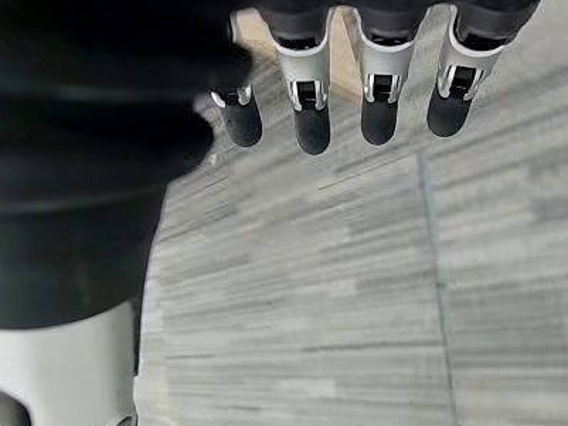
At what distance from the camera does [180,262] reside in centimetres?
124.2

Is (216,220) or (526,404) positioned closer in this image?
(526,404)

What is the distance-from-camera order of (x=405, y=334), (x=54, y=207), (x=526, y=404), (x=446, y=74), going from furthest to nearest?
(x=405, y=334) → (x=526, y=404) → (x=446, y=74) → (x=54, y=207)

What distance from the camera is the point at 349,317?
827 millimetres

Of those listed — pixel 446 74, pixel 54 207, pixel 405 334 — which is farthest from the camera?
pixel 405 334

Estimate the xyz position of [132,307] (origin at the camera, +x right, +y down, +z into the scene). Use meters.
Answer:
(-0.023, 0.014, 0.067)

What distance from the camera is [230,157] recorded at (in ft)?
3.58

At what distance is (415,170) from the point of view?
740 mm

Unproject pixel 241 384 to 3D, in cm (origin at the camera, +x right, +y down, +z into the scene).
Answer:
(-10.1, 41.0, 104.3)

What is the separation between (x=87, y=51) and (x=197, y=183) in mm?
1162

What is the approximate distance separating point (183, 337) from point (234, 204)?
425 millimetres

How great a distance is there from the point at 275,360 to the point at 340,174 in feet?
1.42

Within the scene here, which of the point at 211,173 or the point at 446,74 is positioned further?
the point at 211,173

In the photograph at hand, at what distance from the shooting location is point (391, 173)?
30.39 inches

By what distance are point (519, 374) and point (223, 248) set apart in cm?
70.6

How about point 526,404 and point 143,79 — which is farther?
point 526,404

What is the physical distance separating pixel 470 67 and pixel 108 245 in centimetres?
12.9

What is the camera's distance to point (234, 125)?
16.5 centimetres

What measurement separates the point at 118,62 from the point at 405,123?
754 mm

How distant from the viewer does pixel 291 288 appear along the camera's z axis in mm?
936

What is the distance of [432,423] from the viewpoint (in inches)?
27.67

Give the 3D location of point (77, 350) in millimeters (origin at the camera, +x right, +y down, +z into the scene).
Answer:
(-27, 18, 58)

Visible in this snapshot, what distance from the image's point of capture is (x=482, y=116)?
665mm
